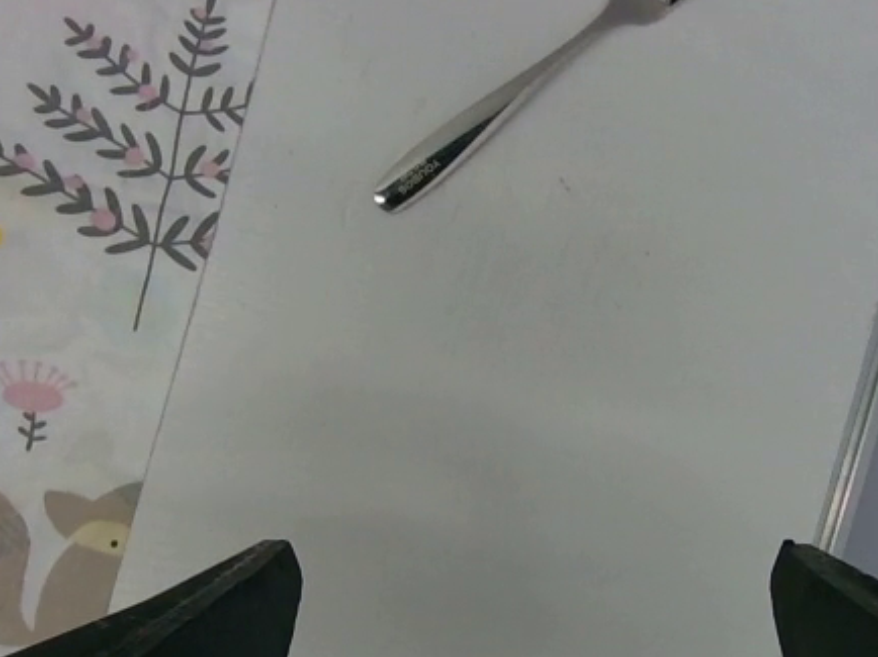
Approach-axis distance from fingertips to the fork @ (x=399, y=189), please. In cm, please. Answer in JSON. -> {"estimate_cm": 18.7}
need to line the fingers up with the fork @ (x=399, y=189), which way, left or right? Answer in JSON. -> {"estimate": "left"}
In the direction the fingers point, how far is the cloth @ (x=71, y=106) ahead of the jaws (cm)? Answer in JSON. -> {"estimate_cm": 16.8}
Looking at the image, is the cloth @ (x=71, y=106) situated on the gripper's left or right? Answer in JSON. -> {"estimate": "left"}
